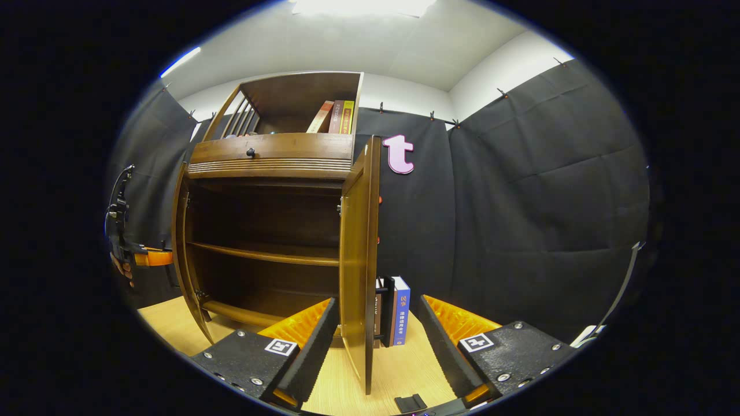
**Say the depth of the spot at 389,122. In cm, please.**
Depth: 112.9 cm.

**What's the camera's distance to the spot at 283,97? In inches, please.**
Estimated at 27.6 in.

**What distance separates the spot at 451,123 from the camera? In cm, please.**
Looks like 121.0 cm.

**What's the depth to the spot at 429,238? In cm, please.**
The depth is 101.4 cm.

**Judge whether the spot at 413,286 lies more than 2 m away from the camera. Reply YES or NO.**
NO

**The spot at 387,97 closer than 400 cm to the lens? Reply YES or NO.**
YES

